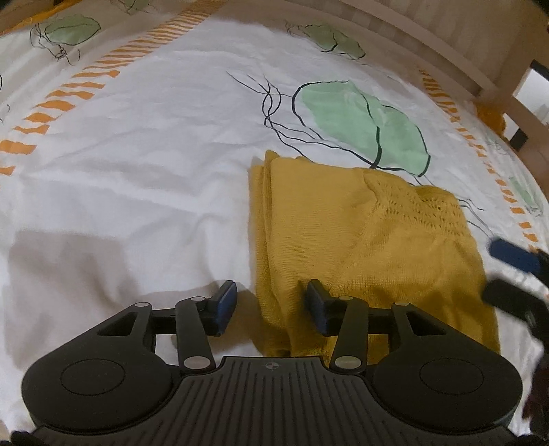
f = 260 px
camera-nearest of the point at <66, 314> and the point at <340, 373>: The point at <340, 373>
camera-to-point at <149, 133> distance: 21.0 cm
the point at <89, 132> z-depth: 19.1 cm
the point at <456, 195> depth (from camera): 28.7 cm
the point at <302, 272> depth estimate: 14.8 cm
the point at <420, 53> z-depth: 77.9 cm
